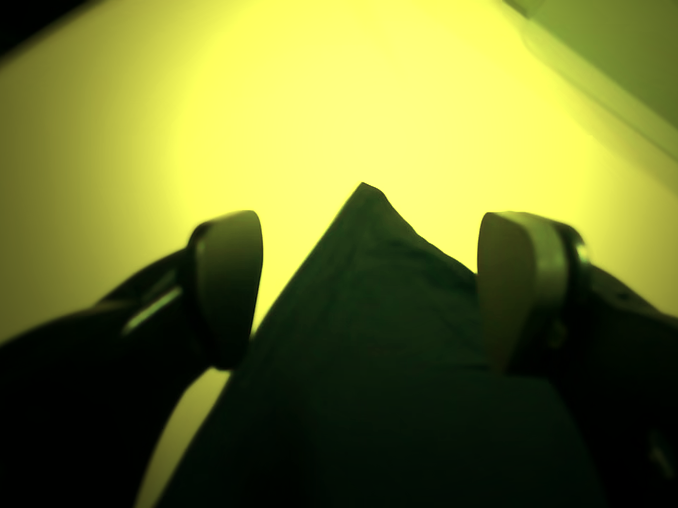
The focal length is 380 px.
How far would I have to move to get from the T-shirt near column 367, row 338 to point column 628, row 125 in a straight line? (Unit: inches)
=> The real-world distance between the T-shirt near column 367, row 338 and point column 628, row 125 is approximately 17.1 in.
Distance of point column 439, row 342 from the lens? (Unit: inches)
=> The camera is separated from point column 439, row 342 by 10.8 in.
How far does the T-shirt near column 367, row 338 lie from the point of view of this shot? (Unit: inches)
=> The photo places the T-shirt near column 367, row 338 at a depth of 10.4 in.
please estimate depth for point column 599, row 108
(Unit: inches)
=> Measured from the camera, point column 599, row 108 is 17.2 in away.
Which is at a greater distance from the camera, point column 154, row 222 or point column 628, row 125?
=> Comparing point column 628, row 125 and point column 154, row 222, the more distant object is point column 628, row 125.
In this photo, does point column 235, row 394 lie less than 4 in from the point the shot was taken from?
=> No.
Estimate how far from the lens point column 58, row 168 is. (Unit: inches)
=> Point column 58, row 168 is at a depth of 10.5 in.
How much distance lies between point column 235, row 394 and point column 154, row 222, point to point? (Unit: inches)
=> Point column 235, row 394 and point column 154, row 222 are 4.9 in apart.
